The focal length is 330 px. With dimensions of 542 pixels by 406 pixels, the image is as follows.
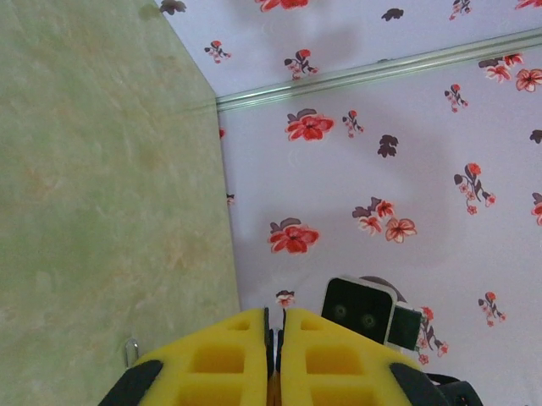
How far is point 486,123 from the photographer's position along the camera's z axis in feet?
2.50

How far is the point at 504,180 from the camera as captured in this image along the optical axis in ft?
2.42

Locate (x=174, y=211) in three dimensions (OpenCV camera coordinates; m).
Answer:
(-0.137, 0.012, 0.470)

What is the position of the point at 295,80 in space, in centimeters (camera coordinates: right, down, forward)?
(6.1, -30.0, 81.6)

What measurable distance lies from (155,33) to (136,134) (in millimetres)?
210

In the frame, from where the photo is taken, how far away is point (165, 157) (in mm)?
471

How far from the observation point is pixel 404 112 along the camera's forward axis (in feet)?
2.60

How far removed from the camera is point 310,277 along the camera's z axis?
0.77m

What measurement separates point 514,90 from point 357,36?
0.40 metres

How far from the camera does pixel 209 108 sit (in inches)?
29.57

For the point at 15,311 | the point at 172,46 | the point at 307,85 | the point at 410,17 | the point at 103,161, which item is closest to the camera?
the point at 15,311

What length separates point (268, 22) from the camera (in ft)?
2.01

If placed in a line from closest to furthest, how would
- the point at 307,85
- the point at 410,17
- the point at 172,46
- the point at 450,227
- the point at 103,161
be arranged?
the point at 103,161 < the point at 172,46 < the point at 410,17 < the point at 450,227 < the point at 307,85

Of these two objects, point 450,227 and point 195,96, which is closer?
point 195,96

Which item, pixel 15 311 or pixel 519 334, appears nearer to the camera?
pixel 15 311

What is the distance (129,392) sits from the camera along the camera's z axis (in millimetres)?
53

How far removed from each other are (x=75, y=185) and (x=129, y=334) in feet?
0.50

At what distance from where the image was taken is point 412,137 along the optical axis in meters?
0.78

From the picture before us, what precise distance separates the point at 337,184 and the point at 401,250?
0.21 metres

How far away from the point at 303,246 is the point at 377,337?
1.908 feet

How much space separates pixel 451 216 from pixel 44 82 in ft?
2.52

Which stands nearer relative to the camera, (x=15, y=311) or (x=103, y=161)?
(x=15, y=311)

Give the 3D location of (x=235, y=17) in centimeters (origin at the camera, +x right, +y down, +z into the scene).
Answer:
(-6.4, -33.1, 59.0)
